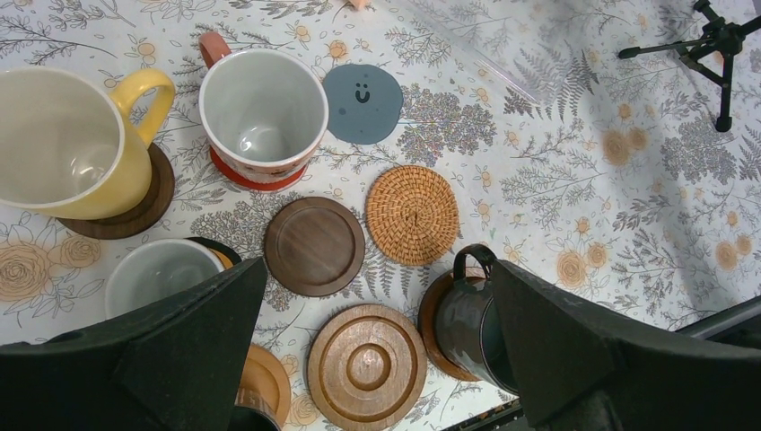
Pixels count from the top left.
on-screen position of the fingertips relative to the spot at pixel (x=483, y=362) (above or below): above
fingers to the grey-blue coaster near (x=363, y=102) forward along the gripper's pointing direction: 25.5 centimetres
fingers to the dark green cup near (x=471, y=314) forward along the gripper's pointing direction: 5.7 centimetres
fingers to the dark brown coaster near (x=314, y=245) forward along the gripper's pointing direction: 12.3 centimetres
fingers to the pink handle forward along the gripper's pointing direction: 18.0 centimetres
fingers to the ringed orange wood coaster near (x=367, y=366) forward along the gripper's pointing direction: 4.0 centimetres
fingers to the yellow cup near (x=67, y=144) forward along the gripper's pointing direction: 14.3 centimetres
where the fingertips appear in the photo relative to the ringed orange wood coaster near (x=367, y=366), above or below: above
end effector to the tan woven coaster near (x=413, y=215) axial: 16.5 centimetres
